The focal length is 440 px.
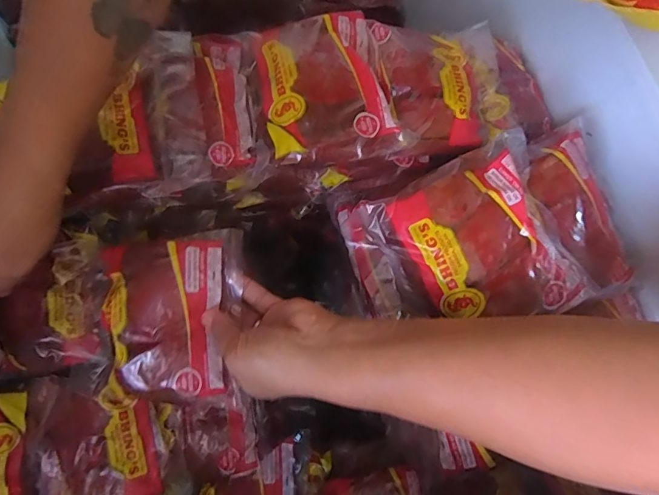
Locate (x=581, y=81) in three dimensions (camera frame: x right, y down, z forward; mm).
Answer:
(222, -147, 394)

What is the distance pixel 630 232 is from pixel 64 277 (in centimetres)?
45.9

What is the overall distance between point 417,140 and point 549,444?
239 millimetres

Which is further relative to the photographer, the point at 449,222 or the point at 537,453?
the point at 449,222

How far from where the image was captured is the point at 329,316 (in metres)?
0.303

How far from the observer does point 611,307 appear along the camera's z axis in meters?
0.368

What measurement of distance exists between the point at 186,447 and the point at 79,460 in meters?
0.083

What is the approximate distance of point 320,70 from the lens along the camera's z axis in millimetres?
356

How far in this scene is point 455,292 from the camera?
31.2 cm

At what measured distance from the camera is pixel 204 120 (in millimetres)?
349

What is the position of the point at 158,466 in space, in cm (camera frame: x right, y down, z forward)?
(-14.3, 18.3, 36.0)

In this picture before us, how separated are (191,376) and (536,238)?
0.898ft

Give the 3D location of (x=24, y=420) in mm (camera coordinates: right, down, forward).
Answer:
(-247, 140, 344)

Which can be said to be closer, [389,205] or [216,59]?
[389,205]

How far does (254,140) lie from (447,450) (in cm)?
29.8

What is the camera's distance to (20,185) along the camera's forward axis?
0.828ft

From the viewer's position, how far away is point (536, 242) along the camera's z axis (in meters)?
0.315

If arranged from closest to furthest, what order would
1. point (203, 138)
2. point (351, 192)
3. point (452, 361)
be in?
point (452, 361), point (203, 138), point (351, 192)

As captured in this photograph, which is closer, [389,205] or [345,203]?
[389,205]

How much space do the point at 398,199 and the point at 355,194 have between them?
0.085 meters

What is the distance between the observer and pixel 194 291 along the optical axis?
334 millimetres

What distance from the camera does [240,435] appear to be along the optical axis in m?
0.384

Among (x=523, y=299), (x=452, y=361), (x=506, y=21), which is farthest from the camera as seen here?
(x=506, y=21)
